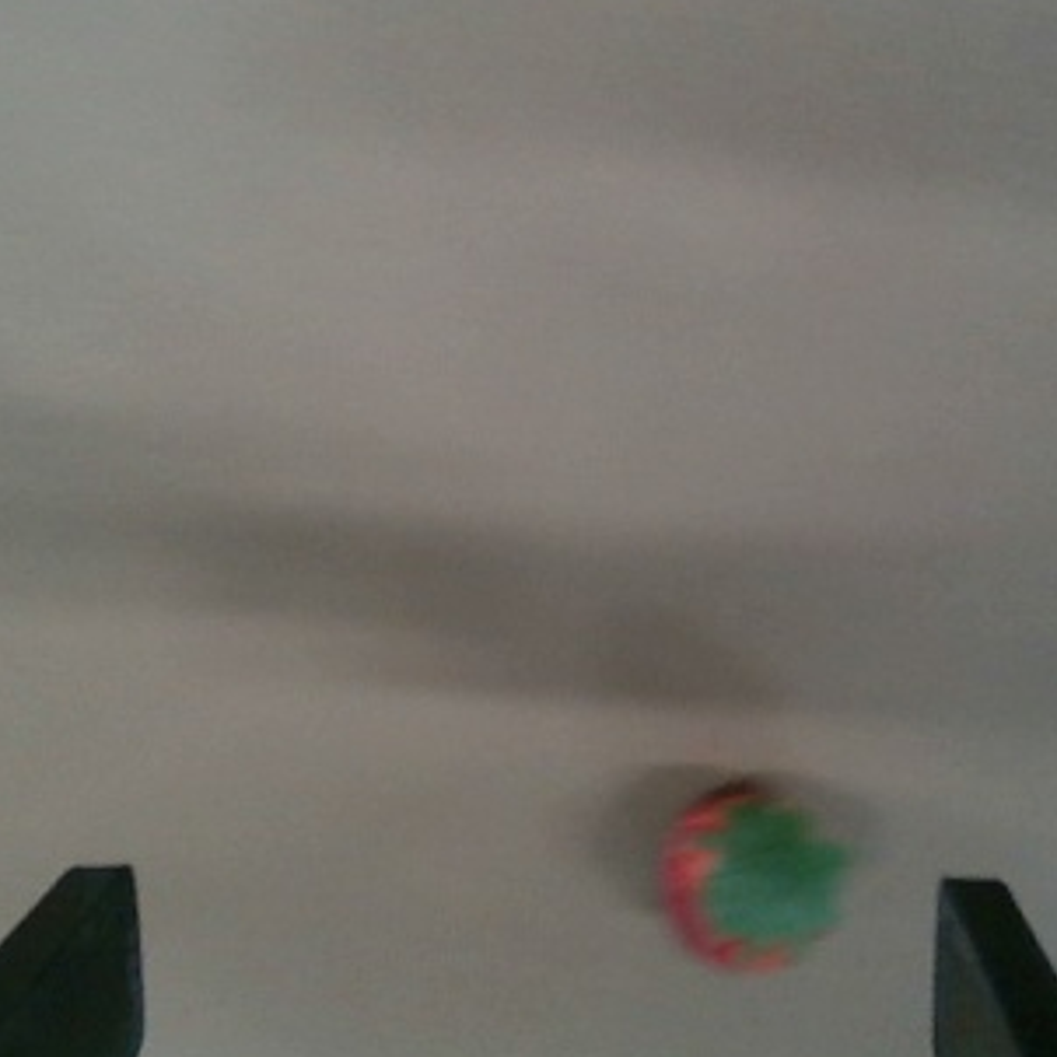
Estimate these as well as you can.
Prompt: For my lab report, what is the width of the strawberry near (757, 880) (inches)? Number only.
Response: 1.2

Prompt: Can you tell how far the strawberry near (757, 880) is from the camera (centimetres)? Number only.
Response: 23.1

